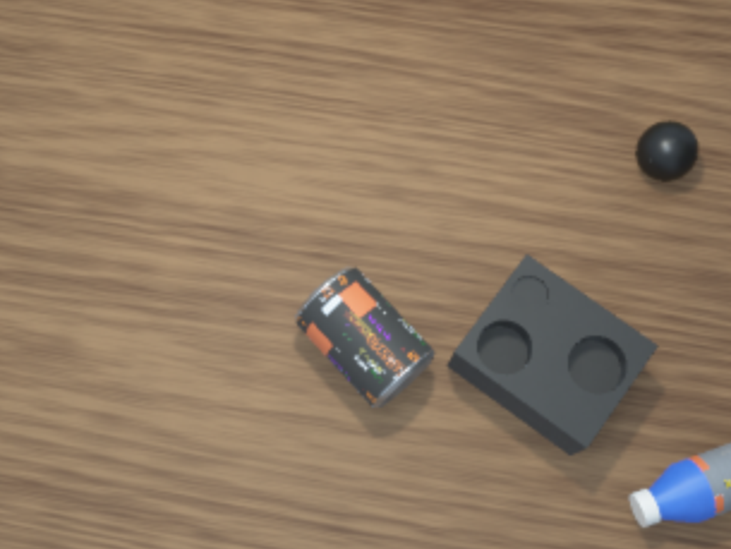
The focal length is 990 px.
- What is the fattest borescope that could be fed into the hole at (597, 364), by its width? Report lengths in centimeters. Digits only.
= 5.1
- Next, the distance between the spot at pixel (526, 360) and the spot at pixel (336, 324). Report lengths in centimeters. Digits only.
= 17.1
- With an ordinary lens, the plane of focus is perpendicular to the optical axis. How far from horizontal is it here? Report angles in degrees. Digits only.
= 16
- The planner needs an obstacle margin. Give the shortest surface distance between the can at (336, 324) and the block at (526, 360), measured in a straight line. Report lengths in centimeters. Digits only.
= 1.4
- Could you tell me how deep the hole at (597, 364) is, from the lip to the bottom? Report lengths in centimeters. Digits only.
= 2.1
